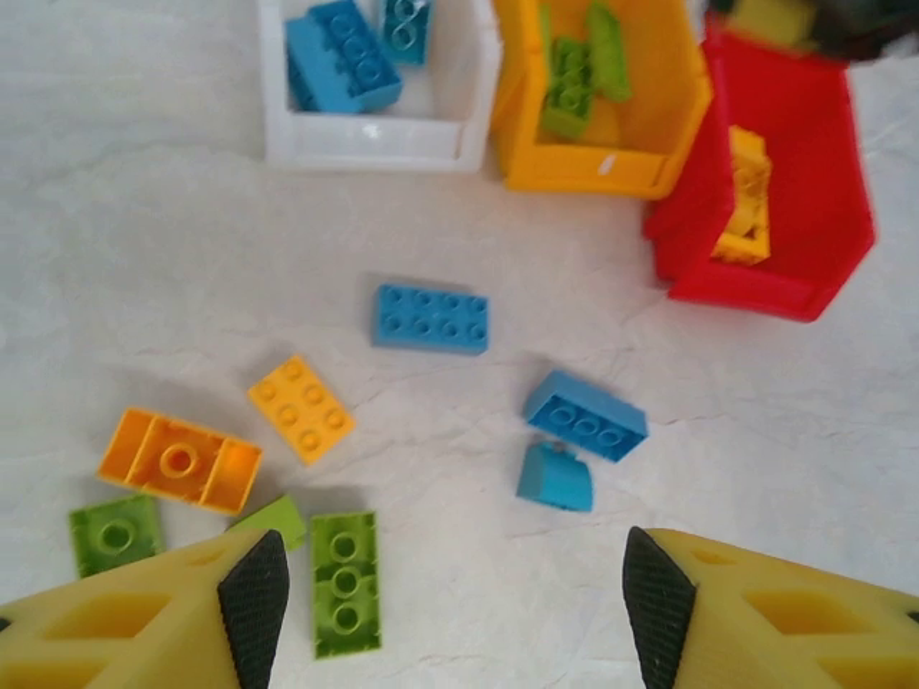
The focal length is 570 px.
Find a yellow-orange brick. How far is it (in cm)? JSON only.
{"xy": [302, 409], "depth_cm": 27.9}
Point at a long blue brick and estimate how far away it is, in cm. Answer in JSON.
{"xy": [431, 317], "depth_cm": 31.1}
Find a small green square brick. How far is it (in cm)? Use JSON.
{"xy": [115, 534], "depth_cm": 24.2}
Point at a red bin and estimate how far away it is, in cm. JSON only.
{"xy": [768, 287], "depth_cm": 36.1}
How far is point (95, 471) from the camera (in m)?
0.26
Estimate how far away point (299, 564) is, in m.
0.28
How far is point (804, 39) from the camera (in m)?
0.23
